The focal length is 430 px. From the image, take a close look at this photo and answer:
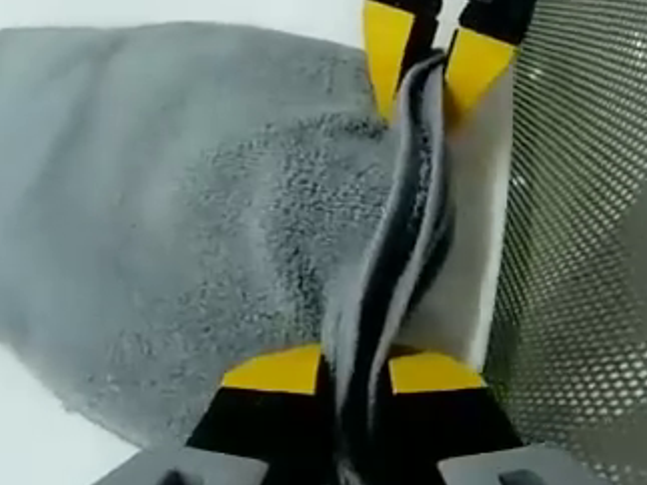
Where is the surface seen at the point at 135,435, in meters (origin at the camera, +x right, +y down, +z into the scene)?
(-0.065, 0.069, 0.125)

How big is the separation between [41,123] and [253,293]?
6.46 inches

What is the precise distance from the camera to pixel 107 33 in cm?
22.0

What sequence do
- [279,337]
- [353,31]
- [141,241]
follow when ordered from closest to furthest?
[279,337], [141,241], [353,31]

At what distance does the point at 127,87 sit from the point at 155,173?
0.063 metres

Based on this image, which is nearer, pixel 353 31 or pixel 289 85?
pixel 289 85

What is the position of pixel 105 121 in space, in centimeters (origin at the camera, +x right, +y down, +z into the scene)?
(-10.8, -5.3, 18.2)

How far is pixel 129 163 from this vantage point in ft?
0.554

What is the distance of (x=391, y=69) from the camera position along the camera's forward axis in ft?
0.482

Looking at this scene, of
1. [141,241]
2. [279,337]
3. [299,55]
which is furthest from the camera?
[299,55]

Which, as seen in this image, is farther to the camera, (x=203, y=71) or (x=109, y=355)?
(x=203, y=71)

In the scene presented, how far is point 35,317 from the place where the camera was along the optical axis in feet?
0.473

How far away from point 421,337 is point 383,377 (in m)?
0.040

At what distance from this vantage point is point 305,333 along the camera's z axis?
129 mm

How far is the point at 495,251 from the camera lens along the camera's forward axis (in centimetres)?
14.4

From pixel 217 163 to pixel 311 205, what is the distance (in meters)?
0.043

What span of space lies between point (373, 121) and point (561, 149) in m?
0.079

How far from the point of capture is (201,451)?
69 mm

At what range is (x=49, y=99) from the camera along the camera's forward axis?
0.660 feet

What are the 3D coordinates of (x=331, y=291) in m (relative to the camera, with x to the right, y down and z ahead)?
(0.002, 0.015, 0.131)

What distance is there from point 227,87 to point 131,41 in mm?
91

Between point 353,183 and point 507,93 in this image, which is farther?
point 507,93

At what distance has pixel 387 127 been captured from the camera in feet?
0.498
